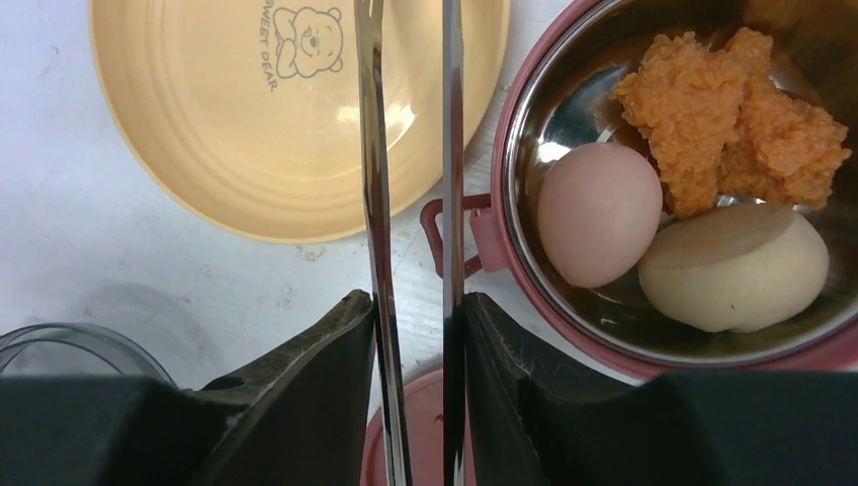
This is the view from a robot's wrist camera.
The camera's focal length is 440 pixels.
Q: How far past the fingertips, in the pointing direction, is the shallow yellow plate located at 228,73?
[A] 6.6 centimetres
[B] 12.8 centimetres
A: B
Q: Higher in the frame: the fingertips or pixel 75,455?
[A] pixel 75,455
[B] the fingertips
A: B
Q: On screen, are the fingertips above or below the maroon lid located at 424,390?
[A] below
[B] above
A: B
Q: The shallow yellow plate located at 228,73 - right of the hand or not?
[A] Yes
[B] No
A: B
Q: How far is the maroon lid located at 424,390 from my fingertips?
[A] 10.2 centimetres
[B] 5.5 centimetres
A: A
